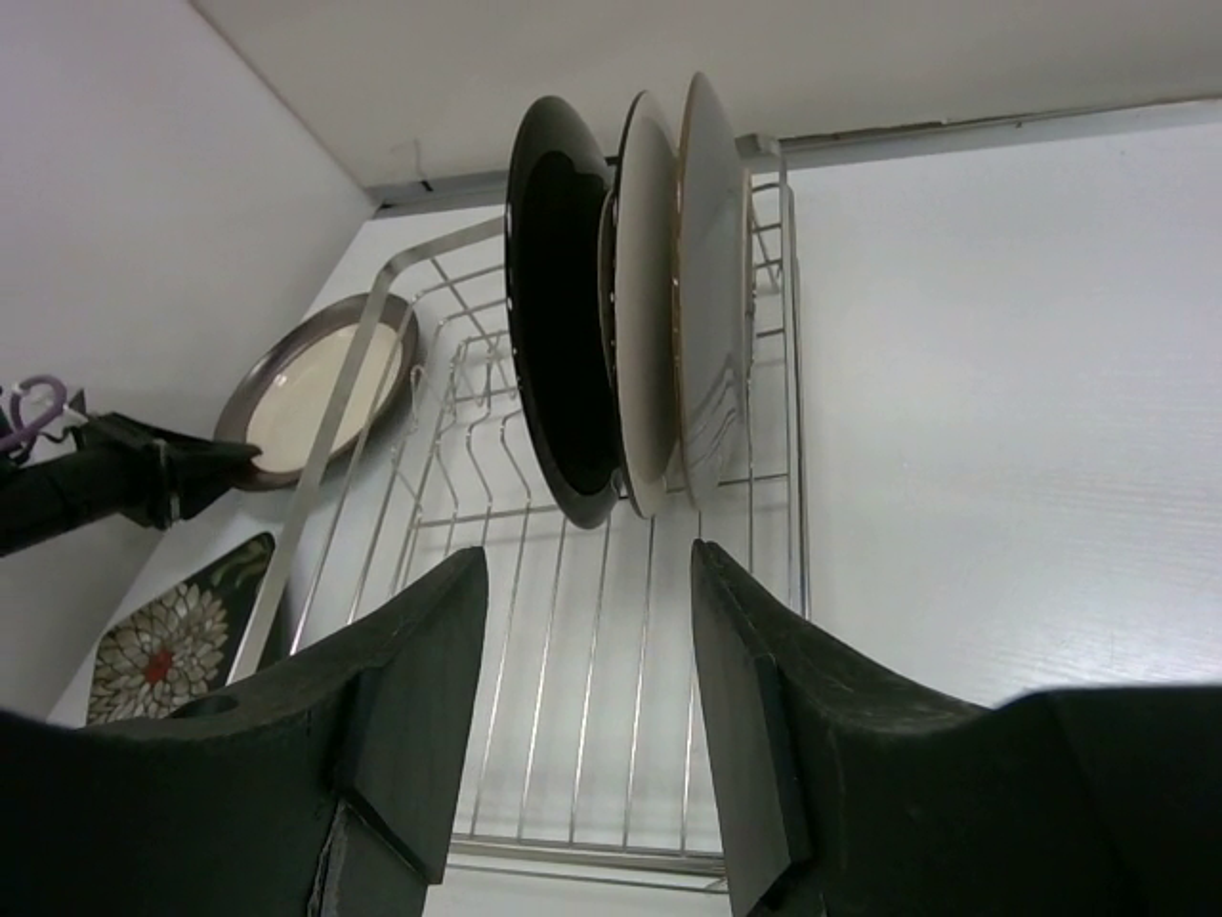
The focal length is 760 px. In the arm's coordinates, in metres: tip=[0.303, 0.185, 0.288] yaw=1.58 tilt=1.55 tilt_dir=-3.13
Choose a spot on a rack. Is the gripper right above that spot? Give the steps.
Rack: at (587, 778)
Where the gripper would land: (860, 836)
Offset right in the image ≈ -0.135 m
Offset up in the image ≈ 0.042 m
Image right, in the arm's axes = (cos(yaw), sin(yaw)) = (cos(1.58), sin(1.58)) = (-0.009, 1.000)
Image up, in the arm's axes = (-sin(yaw), cos(yaw)) = (-1.000, -0.009)
Move = offset right × image right + offset up × image up = -0.135 × (-0.009, 1.000) + 0.042 × (-1.000, -0.009) = (-0.041, -0.135) m
New position = tip + move = (0.303, 0.185) + (-0.041, -0.135) = (0.262, 0.050) m
Distance to move = √((-0.041)² + (-0.135)²) = 0.141 m
Lined up (within 0.02 m)? 0.141 ≥ 0.02, so no
